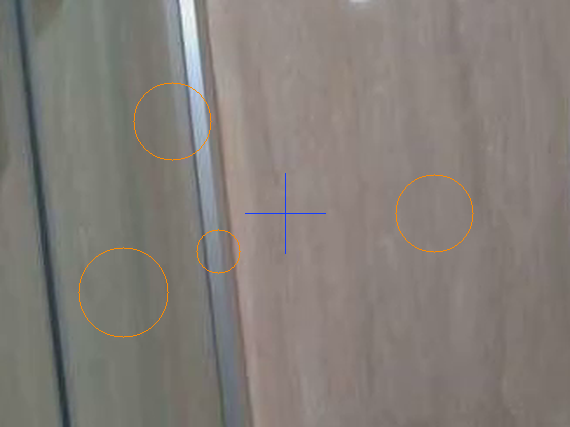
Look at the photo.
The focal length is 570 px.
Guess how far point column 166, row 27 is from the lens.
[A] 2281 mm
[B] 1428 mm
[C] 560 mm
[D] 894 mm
D
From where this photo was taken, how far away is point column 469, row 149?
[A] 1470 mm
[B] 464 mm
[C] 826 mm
C
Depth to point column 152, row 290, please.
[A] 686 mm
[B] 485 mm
A
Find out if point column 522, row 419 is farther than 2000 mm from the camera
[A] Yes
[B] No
B
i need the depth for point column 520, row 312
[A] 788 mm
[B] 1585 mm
A
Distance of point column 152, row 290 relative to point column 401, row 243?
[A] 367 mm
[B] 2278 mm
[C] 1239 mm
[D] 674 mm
A
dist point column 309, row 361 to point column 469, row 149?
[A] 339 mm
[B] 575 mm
A
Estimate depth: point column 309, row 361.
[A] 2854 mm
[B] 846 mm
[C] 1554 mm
B
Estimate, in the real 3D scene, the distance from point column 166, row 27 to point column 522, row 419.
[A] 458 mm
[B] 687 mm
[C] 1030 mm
B
